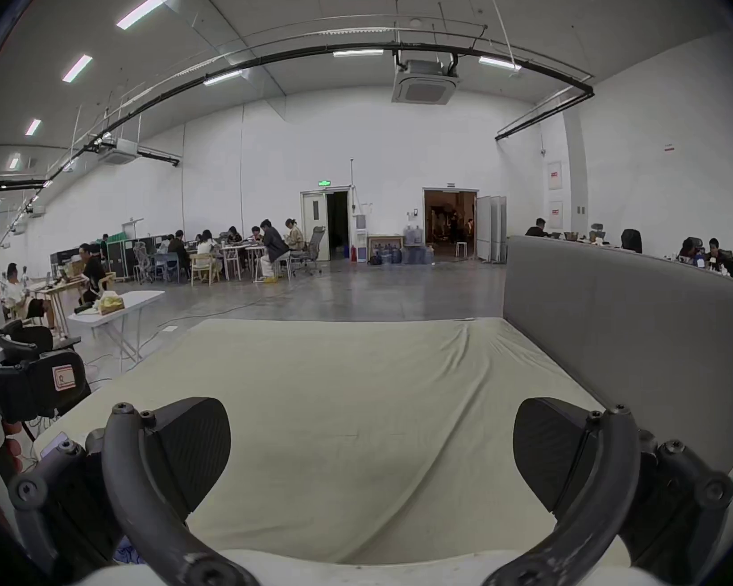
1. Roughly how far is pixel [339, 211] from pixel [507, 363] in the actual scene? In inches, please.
Pixel [339, 211] and pixel [507, 363] are 275.5 inches apart.
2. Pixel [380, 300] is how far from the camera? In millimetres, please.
The depth of pixel [380, 300] is 3748 millimetres.
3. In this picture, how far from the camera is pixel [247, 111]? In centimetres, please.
The distance between the lens and pixel [247, 111] is 617.2 centimetres.
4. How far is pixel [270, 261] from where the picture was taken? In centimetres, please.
In this image, the depth of pixel [270, 261] is roughly 480.7 centimetres.
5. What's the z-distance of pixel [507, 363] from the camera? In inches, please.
The distance between the lens and pixel [507, 363] is 37.5 inches.
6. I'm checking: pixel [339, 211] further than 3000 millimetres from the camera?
Yes.
